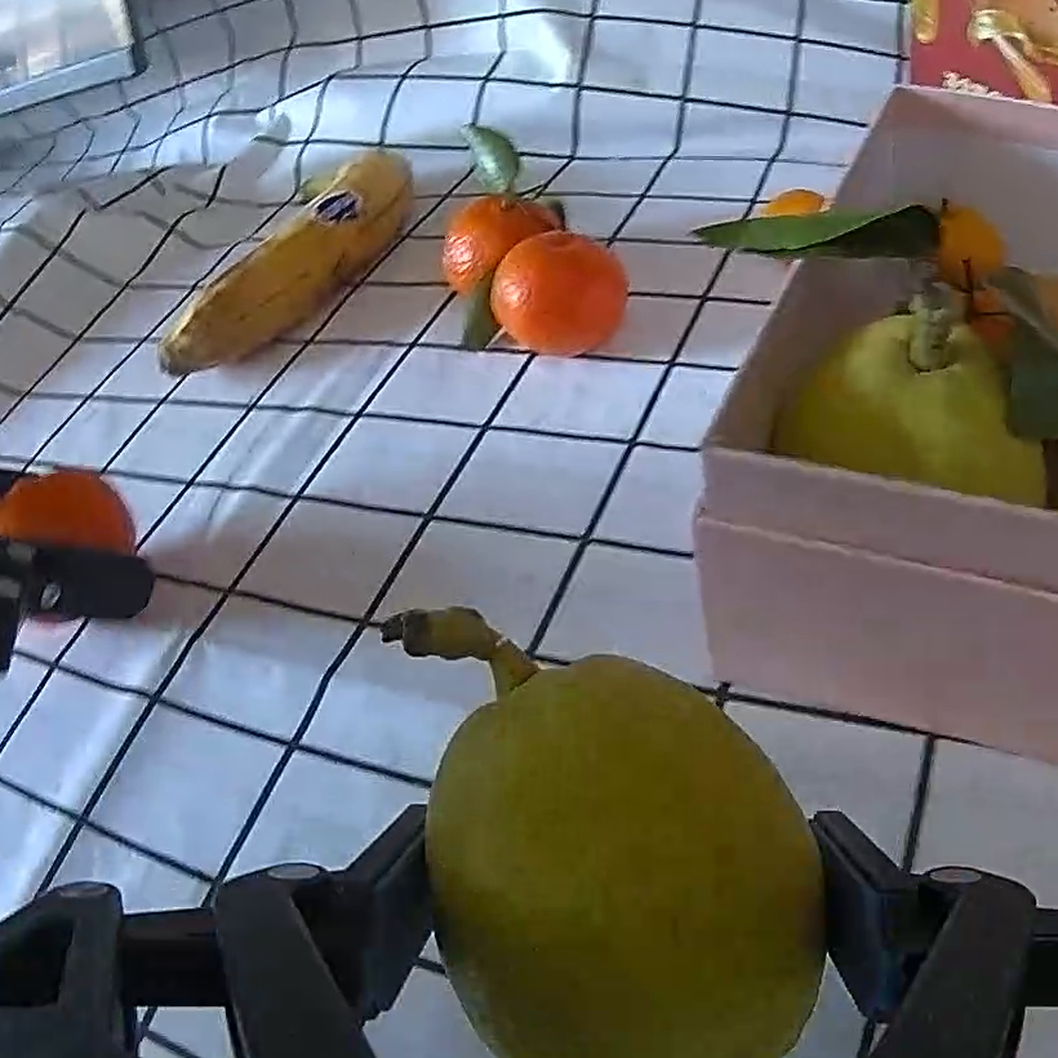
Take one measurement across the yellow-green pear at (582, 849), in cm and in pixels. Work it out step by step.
Physical size ~ 4.6 cm
Opposite edges: (429, 876), (804, 812)
Size in pixels = sqrt((804 - 429)**2 + (876 - 812)**2) = 380 px
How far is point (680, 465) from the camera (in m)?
0.266
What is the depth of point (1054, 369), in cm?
17.8
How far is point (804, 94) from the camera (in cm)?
38.7
